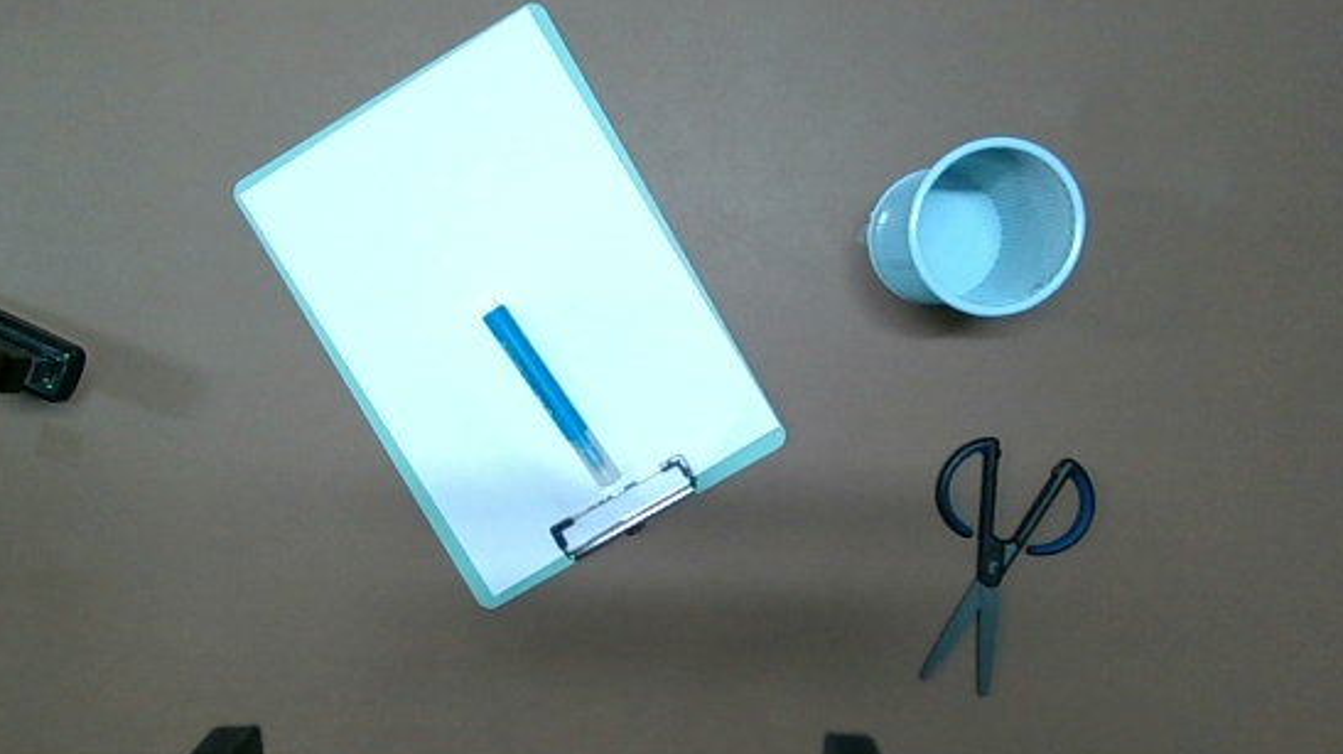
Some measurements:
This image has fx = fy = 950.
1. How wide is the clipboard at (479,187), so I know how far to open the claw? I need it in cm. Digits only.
22.1
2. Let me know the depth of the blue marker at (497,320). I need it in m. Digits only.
0.576
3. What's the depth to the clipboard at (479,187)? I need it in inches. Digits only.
22.9
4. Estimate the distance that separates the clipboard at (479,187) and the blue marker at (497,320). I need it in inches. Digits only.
3.3
